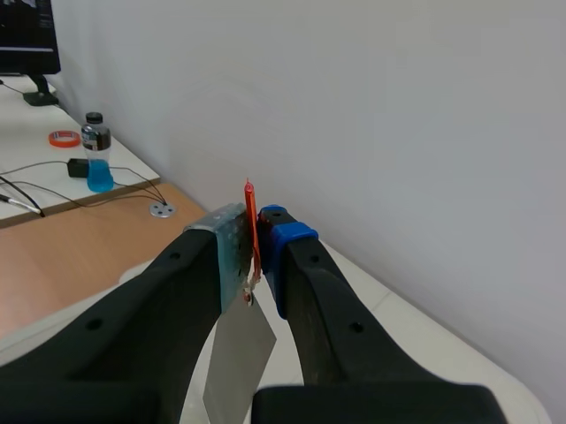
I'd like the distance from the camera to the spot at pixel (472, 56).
~48.2 centimeters

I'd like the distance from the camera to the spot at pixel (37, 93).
~135.4 centimeters

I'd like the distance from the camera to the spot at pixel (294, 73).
~68.1 centimeters

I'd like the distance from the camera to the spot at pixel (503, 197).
~51.9 centimeters

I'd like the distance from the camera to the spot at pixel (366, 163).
~64.9 centimeters

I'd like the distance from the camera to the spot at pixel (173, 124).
~100.2 centimeters

